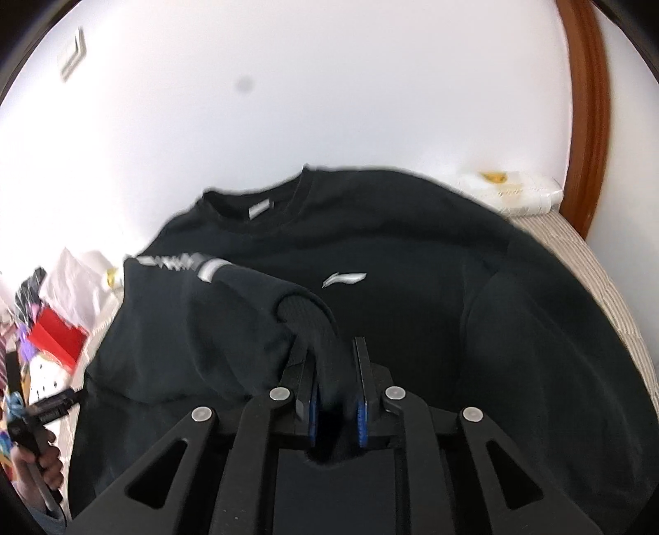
Q1. Camera-to-black sweatshirt seen at (412, 264) range? A rough figure will do. Don't use digits.
A1. two hundred fifty millimetres

Q2. How distant is the spot at (401, 122) from the black sweatshirt seen at (412, 264)? A rough figure will do. Don't use digits.
A2. one hundred ninety-eight millimetres

Q3. Please determine how far apart the spot at (274, 105) and the spot at (407, 332) are. A rough figure will do. Don't use digits.
A3. three hundred thirteen millimetres

